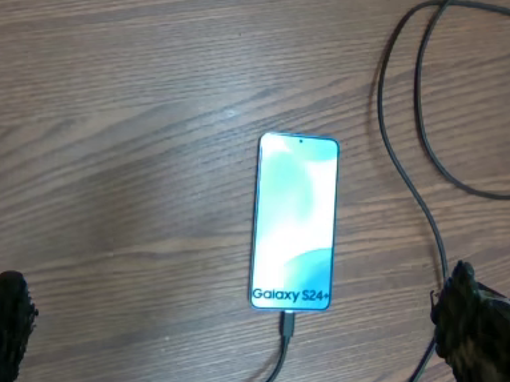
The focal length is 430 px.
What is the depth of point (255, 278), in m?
0.387
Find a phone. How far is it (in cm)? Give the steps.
Location: (298, 157)
Endpoints: (289, 309), (301, 136)
Span in the image = sqrt((301 - 289)**2 + (309 - 136)**2) = 173 px
Real span ~ 15.6 cm
Depth = focal length * real span / span in the image = 430 * 15.6 / 173 = 38.8 cm
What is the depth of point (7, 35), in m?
0.375
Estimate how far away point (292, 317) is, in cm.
38.8
